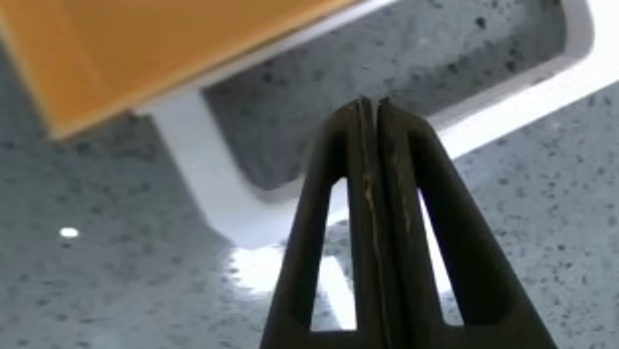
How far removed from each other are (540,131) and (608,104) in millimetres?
28

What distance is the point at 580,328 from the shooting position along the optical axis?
251 mm

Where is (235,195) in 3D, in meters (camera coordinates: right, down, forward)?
(-0.023, 0.006, 0.201)

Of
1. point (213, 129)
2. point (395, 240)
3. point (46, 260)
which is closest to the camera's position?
point (395, 240)

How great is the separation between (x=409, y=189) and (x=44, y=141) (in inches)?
6.02

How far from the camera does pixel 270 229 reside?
0.680 ft

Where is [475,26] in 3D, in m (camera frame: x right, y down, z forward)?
(0.058, -0.052, 0.222)

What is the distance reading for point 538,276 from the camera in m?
0.244

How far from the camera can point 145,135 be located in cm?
21.4

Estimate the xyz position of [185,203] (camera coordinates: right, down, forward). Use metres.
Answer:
(-0.042, 0.010, 0.220)

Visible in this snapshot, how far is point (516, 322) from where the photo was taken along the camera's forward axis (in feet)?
0.252

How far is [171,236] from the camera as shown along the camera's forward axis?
0.726ft

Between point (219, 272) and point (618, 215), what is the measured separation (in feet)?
0.499

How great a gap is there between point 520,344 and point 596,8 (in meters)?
0.152

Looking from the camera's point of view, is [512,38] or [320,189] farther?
[512,38]

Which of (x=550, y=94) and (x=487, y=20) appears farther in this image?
(x=487, y=20)

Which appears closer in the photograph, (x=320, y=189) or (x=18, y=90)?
(x=320, y=189)

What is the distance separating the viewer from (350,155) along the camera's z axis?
0.353ft

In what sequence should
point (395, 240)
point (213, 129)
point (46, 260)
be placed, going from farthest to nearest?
point (46, 260)
point (213, 129)
point (395, 240)

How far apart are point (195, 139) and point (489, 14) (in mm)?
111

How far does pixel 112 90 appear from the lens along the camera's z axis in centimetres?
20.2

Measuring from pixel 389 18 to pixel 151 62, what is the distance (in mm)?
81

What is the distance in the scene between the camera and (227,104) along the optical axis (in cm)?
21.6
